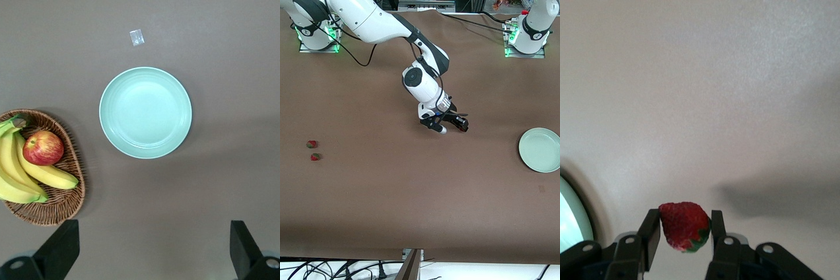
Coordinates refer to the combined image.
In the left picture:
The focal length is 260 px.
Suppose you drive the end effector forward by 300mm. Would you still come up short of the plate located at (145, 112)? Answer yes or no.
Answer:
Yes
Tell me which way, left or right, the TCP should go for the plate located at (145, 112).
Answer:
Left
